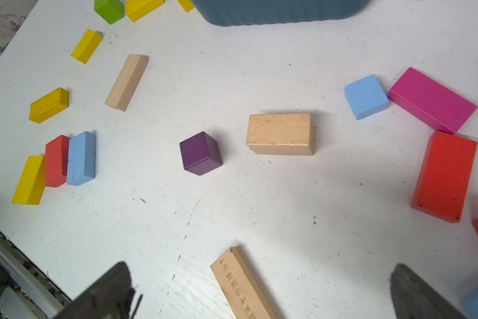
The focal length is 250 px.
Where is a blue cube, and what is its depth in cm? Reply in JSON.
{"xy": [366, 97], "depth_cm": 22.8}
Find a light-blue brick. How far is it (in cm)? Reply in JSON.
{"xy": [82, 145], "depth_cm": 31.9}
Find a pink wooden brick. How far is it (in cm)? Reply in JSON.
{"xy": [423, 97], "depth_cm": 21.2}
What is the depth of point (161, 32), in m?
0.369
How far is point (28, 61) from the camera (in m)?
0.455
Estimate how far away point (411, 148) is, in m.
0.216
